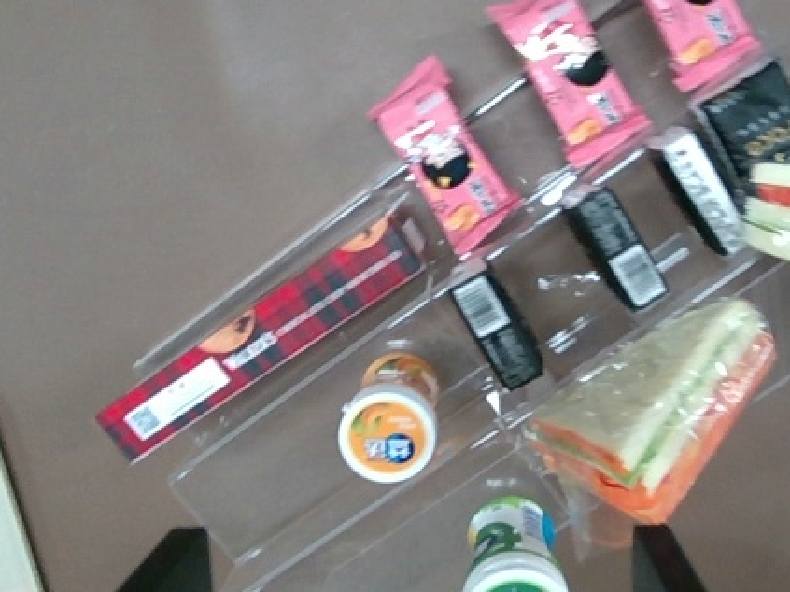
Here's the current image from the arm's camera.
Would a gripper nudging the darker tan-green sandwich wedge straight to the image's vertical midline push it left or right?
left
If this photo were mirrored horizontally, which would appear on the left, the darker tan-green sandwich wedge or the orange-lidded jar?
the darker tan-green sandwich wedge
